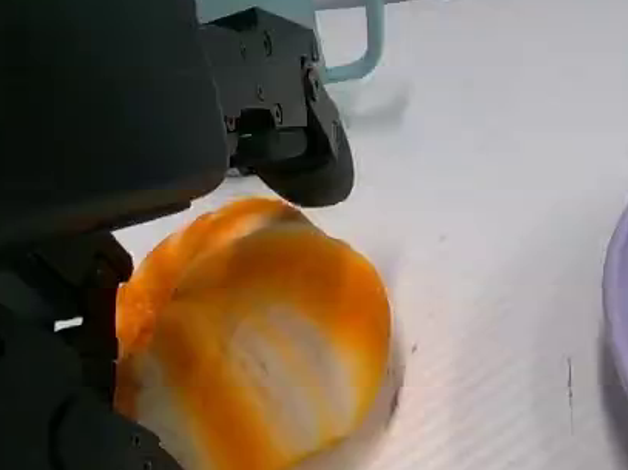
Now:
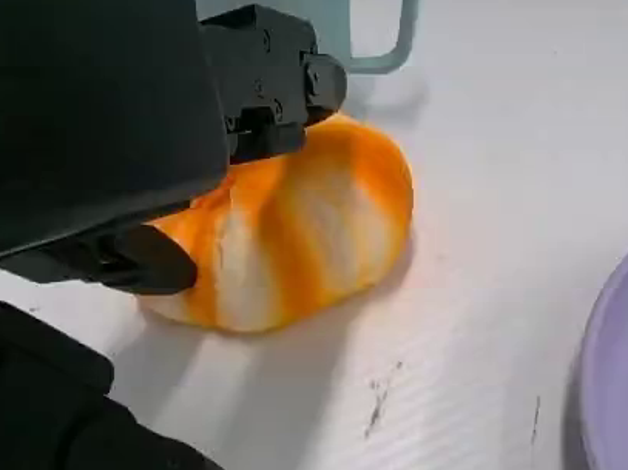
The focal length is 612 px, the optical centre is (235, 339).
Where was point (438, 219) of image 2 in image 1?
[435, 205]
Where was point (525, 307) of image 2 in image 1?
[539, 273]
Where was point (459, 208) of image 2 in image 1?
[454, 191]
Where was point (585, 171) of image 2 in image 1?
[581, 135]
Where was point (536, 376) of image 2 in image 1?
[562, 339]
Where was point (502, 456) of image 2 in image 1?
[538, 426]
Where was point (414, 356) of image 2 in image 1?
[427, 339]
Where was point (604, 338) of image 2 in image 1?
[626, 278]
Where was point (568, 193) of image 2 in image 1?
[566, 158]
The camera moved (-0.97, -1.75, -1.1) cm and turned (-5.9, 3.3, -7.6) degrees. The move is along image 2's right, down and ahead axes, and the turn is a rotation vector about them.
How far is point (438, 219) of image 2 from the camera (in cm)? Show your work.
In image 1: (435, 205)
Lens distortion: small
Corrected for the turn = (435, 205) rotated by (5.9, -3.3, 7.6) degrees = (422, 166)
Disparity in y = 166 − 219 = -53 px
Pixels from centre = 166 − 339 = -173 px
Depth = (focal length × move down − pixels from centre × move ahead) / disparity = (612 × (-1.75) − (-173) × (-1.1)) / (-53) = (-1071 − 190.3) / (-53) = -1261.3 / (-53) = 23.8 cm
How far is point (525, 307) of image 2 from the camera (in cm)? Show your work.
In image 1: (539, 273)
Lens distortion: small
Corrected for the turn = (539, 273) rotated by (5.9, -3.3, 7.6) degrees = (510, 249)
Disparity in y = 249 − 307 = -58 px
Pixels from centre = 249 − 339 = -90 px
Depth = (focal length × move down − pixels from centre × move ahead) / disparity = (612 × (-1.75) − (-90) × (-1.1)) / (-58) = (-1071 − 99) / (-58) = -1170 / (-58) = 20.2 cm
